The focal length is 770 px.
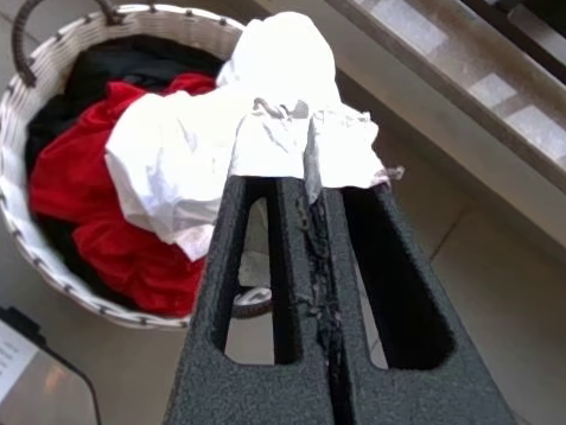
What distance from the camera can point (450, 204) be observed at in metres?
1.067

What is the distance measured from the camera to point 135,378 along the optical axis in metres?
0.944

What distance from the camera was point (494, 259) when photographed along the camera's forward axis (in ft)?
3.521

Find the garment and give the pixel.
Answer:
(231, 138)

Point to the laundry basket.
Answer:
(8, 145)

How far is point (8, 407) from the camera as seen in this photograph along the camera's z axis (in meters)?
0.753

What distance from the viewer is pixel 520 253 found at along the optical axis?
3.539 feet

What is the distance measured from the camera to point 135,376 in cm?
94.4
